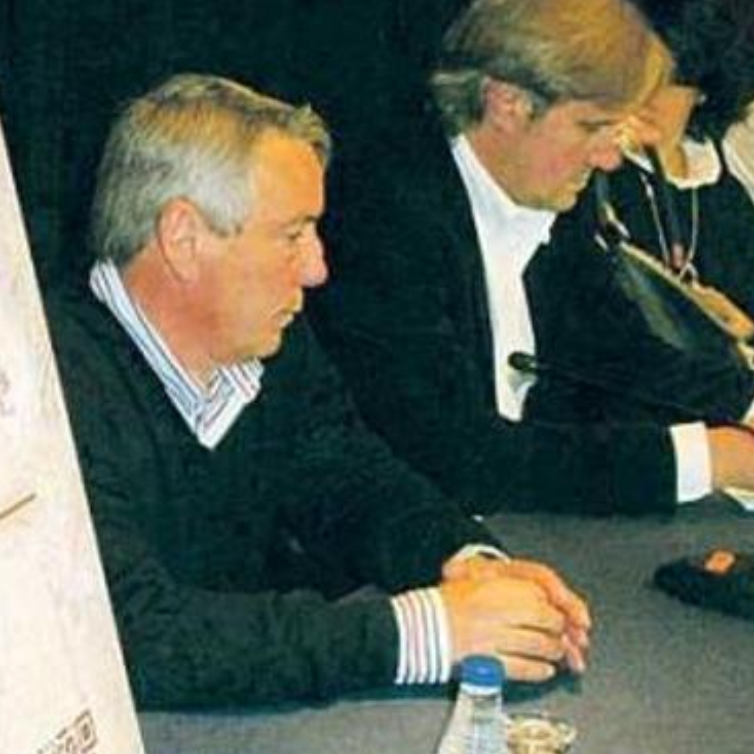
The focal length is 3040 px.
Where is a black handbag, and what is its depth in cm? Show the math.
Location: (672, 290)
Edges: (596, 175), (746, 364)
Size in the image = sqrt((746 - 596)^2 + (364 - 175)^2) = 241 px
Actual size: about 27.8 cm
Distance = focal length * actual size / size in the image = 3040 * 27.8 / 241 = 350.7 cm
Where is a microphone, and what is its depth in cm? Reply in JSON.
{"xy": [718, 566], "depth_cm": 277.2}
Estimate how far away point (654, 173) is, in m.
3.812
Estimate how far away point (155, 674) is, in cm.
249.8
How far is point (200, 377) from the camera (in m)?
2.808
